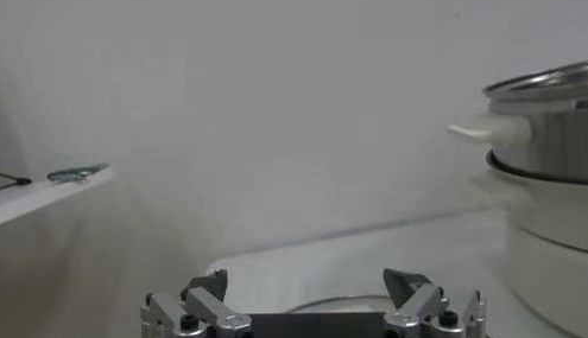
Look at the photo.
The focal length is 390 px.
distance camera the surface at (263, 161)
The surface at (263, 161) sits about 68.1 cm away.

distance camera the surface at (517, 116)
The surface at (517, 116) sits about 32.9 cm away.

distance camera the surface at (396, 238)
The surface at (396, 238) sits about 62.9 cm away.

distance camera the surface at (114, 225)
The surface at (114, 225) sits about 71.3 cm away.

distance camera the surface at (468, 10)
The surface at (468, 10) sits about 62.1 cm away.

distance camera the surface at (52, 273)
The surface at (52, 273) sits about 73.6 cm away.

